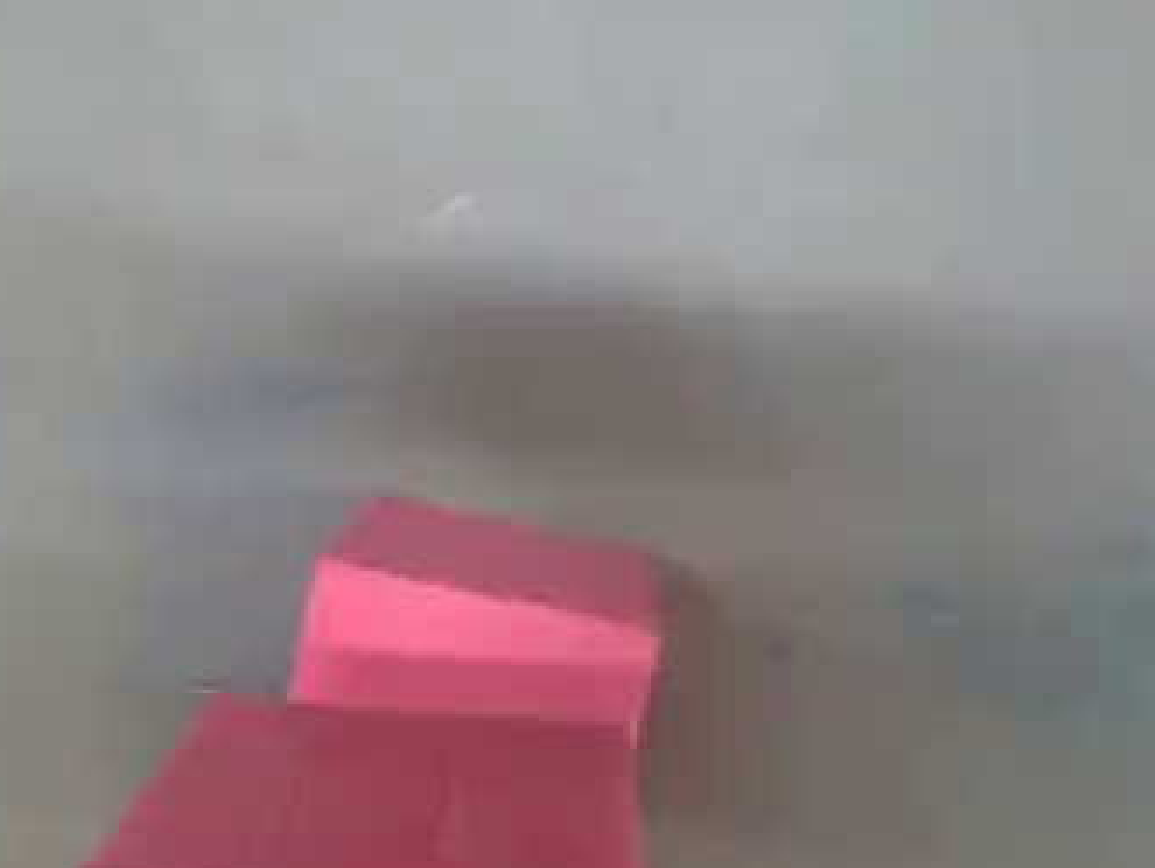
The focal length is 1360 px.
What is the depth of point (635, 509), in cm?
28.7
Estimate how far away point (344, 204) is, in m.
0.278
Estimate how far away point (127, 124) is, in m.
0.279
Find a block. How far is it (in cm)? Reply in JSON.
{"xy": [442, 610], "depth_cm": 23.4}
